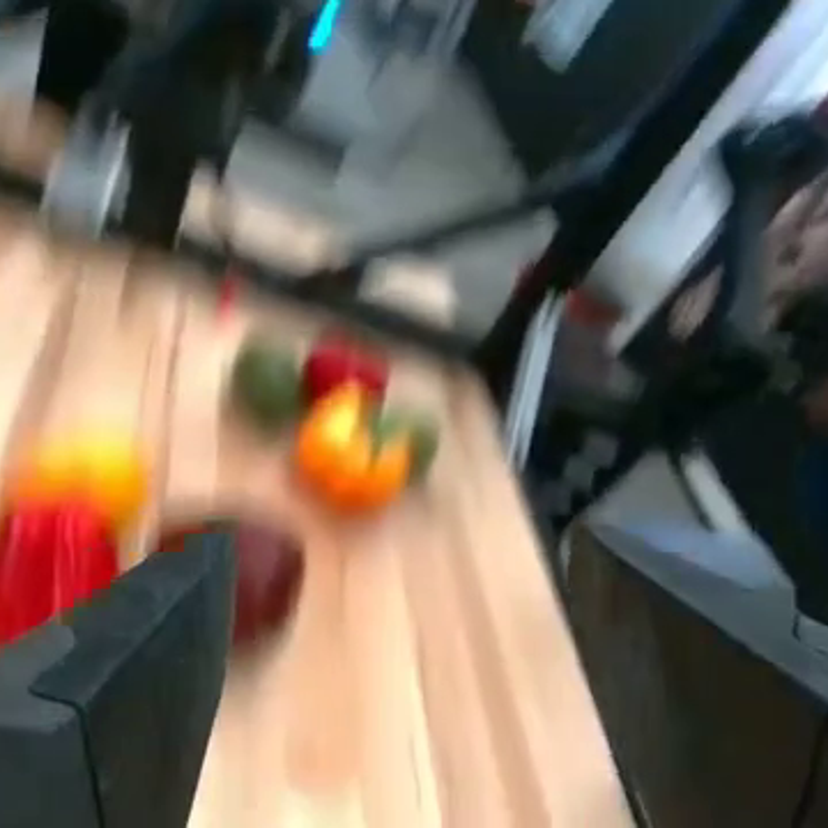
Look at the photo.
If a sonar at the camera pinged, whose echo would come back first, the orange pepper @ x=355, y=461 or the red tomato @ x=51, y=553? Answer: The red tomato.
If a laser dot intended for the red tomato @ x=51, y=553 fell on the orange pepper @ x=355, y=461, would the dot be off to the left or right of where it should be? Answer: Right.
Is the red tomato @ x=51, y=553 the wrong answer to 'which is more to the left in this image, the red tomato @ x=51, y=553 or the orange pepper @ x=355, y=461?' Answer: No.
